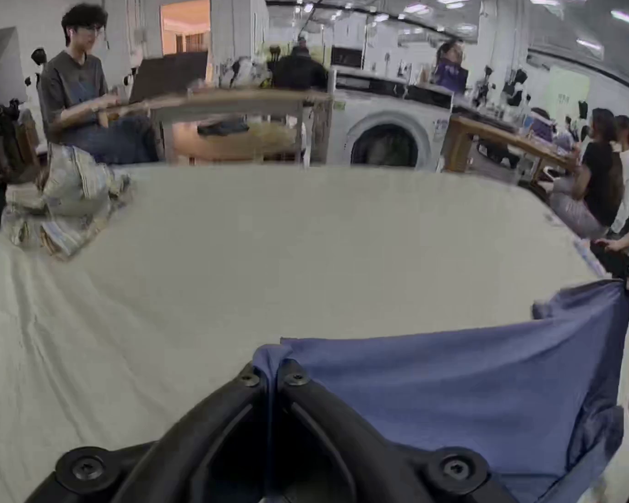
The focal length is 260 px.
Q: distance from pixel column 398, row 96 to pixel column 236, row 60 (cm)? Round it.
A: 74 cm or so.
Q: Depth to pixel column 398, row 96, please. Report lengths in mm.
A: 975 mm, roughly.
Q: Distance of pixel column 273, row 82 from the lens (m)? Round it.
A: Around 1.03 m.
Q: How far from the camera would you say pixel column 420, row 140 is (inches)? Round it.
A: Roughly 44 in.
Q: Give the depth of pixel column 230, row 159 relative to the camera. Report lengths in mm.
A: Looks like 1127 mm.
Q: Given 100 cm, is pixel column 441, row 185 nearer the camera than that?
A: yes
